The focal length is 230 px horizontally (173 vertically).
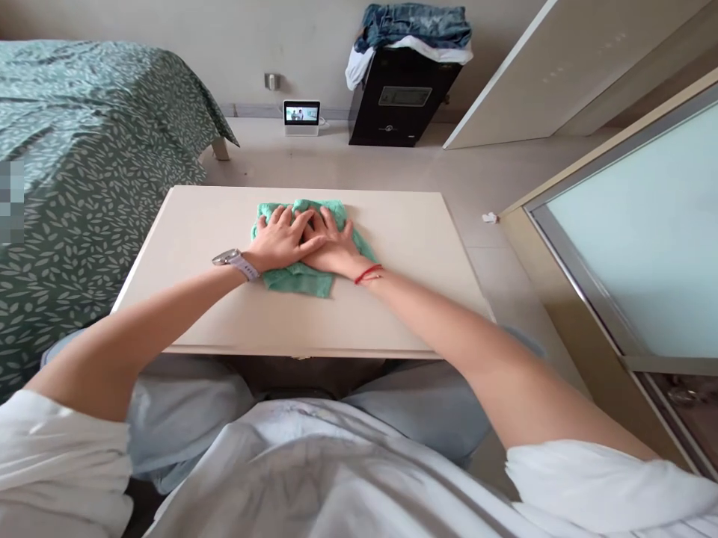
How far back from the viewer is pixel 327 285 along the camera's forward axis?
350mm

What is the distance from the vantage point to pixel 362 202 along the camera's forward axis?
18.75 inches

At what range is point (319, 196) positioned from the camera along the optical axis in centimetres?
46.0

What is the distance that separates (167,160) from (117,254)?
450 mm

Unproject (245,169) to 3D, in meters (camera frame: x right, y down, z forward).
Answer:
(-0.616, -0.727, 1.170)

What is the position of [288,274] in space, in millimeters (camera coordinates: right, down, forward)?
(-104, 12, 331)

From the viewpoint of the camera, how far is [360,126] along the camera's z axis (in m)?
1.326

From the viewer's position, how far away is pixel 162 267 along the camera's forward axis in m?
0.303

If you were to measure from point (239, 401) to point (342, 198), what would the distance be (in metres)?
0.527

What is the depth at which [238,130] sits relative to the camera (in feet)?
4.265

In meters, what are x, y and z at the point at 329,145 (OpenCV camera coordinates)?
(-0.189, -1.011, 1.448)

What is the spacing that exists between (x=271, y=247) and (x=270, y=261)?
0.085ft

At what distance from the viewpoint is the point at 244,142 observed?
4.051 ft

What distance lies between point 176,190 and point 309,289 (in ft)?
1.227

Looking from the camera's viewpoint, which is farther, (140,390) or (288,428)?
(288,428)

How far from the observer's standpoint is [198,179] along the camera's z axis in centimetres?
71.1

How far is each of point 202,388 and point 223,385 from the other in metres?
0.038

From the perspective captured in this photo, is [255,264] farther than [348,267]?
No

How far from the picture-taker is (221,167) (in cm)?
116.4

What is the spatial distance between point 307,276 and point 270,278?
0.180 ft
